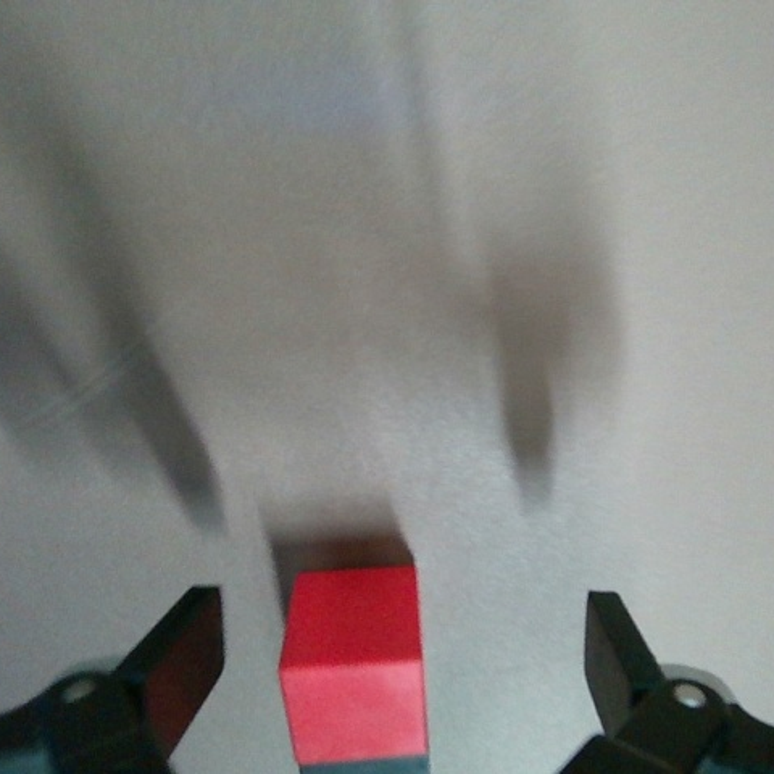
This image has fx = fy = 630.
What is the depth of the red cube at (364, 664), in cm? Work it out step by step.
Real size ≈ 3.2 cm
Edge pixels: (279, 671), (421, 660)
Apparent size = √((421 − 279)² + (671 − 660)²) = 142 px
Distance = focal length × real size ÷ apparent size = 630 × 3.2 ÷ 142 = 14.2 cm
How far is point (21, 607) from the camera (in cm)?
17.0
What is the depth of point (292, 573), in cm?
17.6
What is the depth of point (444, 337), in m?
0.154
